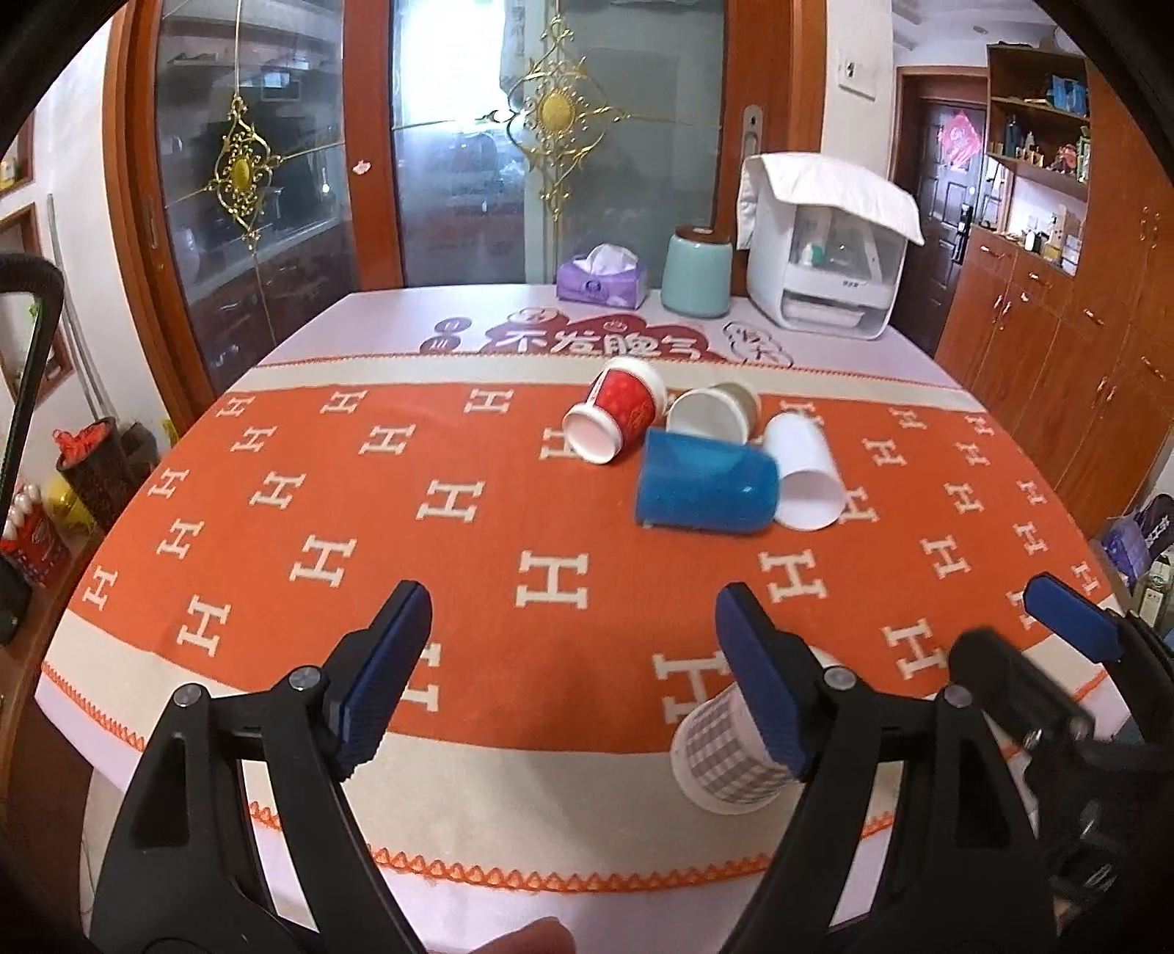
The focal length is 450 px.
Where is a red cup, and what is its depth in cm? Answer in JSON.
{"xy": [629, 395], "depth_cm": 42.0}
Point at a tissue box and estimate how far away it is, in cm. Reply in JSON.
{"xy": [625, 289], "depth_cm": 75.8}
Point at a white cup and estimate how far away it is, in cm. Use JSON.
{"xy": [813, 498], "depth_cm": 36.0}
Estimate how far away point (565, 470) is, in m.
0.428
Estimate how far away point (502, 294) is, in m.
0.833
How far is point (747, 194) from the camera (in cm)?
74.7
